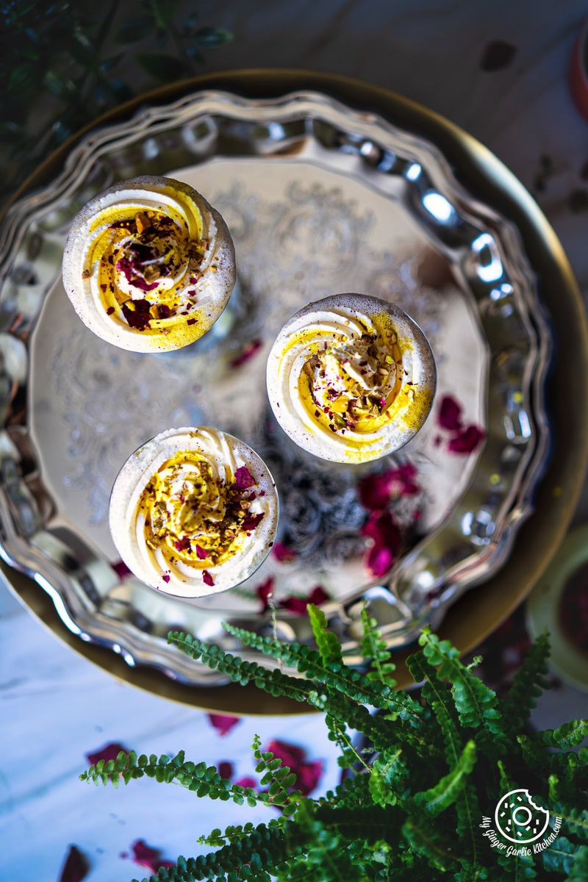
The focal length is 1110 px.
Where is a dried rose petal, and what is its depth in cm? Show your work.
Pixel: (381, 542)
Edge pixels: (380, 576), (383, 511)
Apparent size = sqrt((383 - 380)^2 + (576 - 511)^2) = 65 px
True size ≈ 3.2 cm
Distance = focal length * true size / apparent size = 1110 * 3.2 / 65 = 54.6 cm
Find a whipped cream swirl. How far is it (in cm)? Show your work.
Pixel: (148, 264)
Edge pixels: (145, 176), (155, 349)
Apparent size = sqrt((155 - 145)^2 + (349 - 176)^2) = 173 px
True size ≈ 7.8 cm
Distance = focal length * true size / apparent size = 1110 * 7.8 / 173 = 50.0 cm
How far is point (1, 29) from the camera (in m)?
0.553
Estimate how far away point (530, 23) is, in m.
0.573
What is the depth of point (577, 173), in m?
0.570
